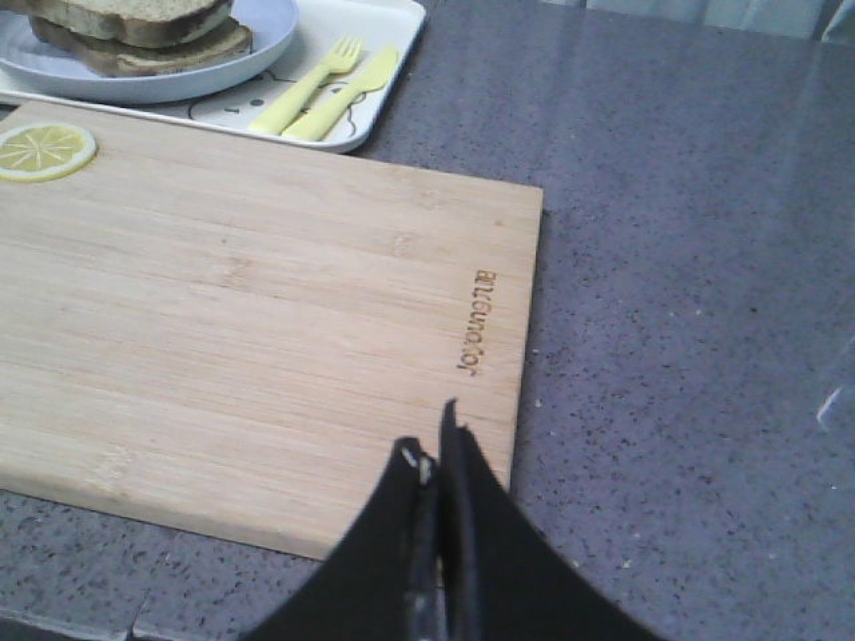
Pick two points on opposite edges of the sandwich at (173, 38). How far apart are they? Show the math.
Real size ≈ 15.3 cm
Edges: (38, 38), (251, 38)
Apparent size = 251 - 38 = 213 px
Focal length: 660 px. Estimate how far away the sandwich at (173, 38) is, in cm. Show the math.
Distance = focal length × real size / apparent size = 660 × 15.3 / 213 = 47.4 cm
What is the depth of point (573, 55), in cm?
57.9
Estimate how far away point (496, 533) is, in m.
0.08
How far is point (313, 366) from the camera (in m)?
0.28
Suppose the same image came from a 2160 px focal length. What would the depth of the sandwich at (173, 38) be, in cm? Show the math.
Distance = focal length × real size / apparent size = 2160 × 15.3 / 213 = 155.2 cm
